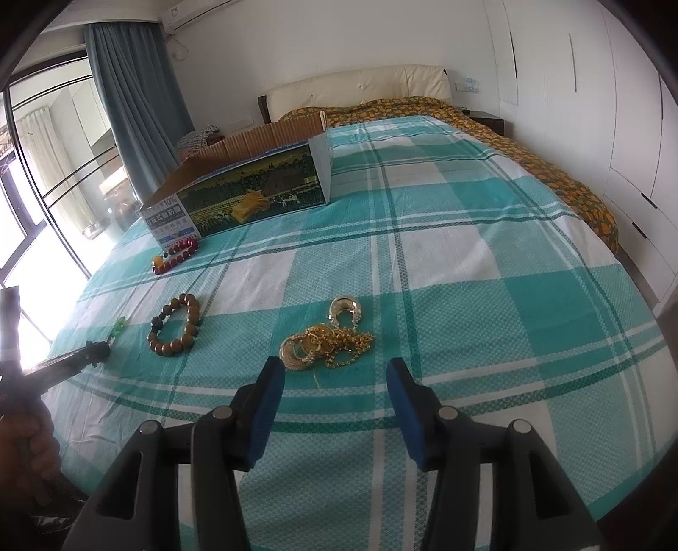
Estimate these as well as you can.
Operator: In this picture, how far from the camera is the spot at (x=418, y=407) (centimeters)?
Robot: 8.0 centimeters.
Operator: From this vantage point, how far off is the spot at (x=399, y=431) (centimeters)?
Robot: 12.0 centimeters.
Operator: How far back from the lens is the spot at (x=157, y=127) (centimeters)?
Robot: Roughly 133.5 centimeters.
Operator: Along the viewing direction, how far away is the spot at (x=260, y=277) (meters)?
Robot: About 0.235 meters from the camera.
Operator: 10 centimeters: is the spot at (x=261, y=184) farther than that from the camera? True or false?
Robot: True.
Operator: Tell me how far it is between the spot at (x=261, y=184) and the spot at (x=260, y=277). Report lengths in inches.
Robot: About 4.8 inches, straight-line.
